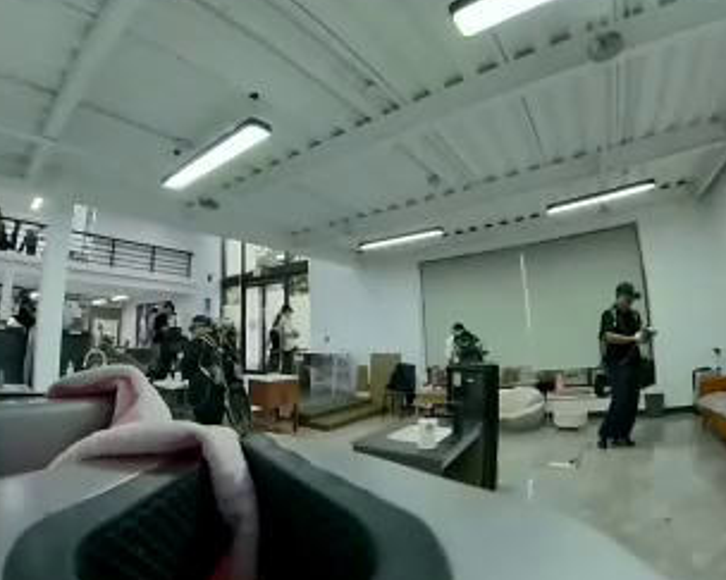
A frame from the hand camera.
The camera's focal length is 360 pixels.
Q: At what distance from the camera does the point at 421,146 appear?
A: ~3.20 m.
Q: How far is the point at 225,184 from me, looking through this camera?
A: ~3.59 m.
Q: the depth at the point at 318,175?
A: ~3.62 m.
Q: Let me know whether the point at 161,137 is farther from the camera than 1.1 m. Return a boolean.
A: True
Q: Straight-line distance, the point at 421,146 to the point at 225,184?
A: ~2.04 m.
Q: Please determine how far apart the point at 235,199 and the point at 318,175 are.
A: ~0.92 m.
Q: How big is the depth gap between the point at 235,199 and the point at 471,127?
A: ~0.63 m.
